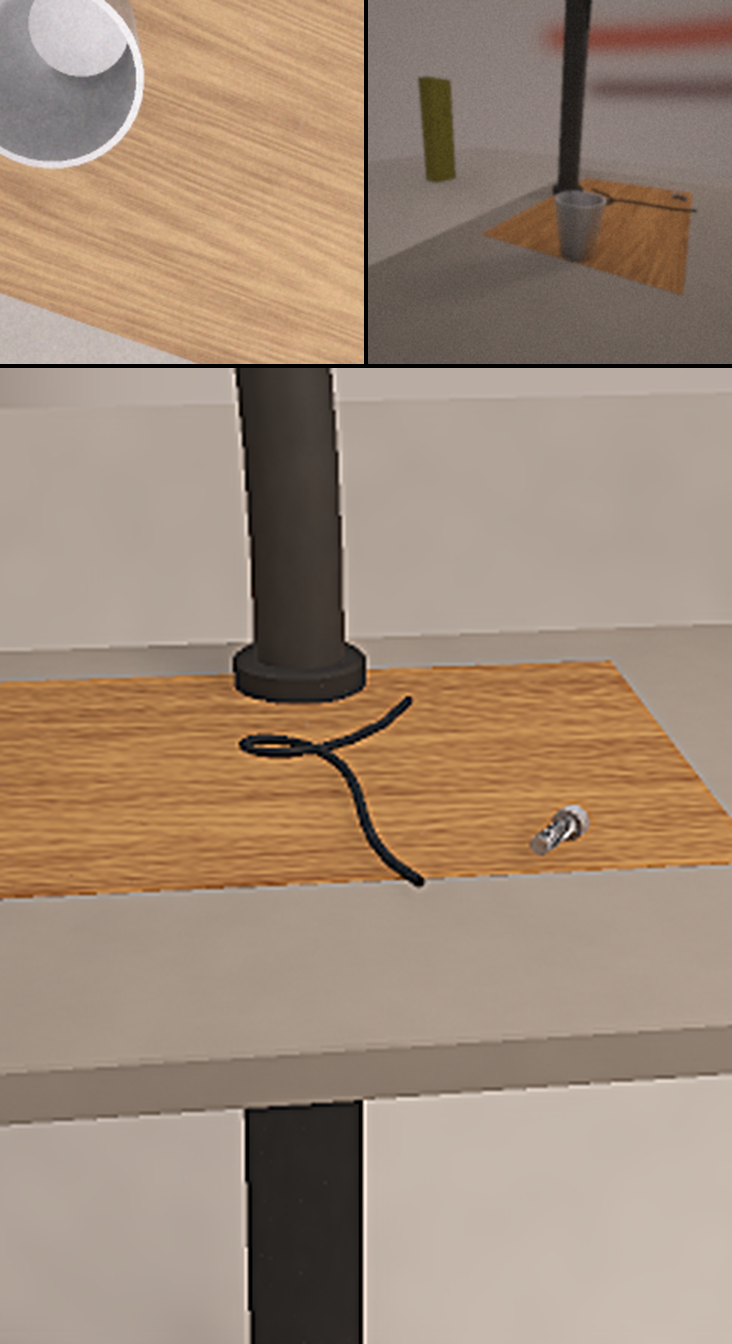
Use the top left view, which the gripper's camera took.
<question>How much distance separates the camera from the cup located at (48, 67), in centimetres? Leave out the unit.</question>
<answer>47.6</answer>
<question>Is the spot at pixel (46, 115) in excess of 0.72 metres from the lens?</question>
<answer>No.</answer>
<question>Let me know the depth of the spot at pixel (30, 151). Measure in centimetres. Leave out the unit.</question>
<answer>40.4</answer>
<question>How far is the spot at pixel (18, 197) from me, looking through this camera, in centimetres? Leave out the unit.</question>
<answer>51.2</answer>
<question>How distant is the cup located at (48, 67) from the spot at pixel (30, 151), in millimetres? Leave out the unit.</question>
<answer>85</answer>
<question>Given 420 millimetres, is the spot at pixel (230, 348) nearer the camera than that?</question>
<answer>No.</answer>
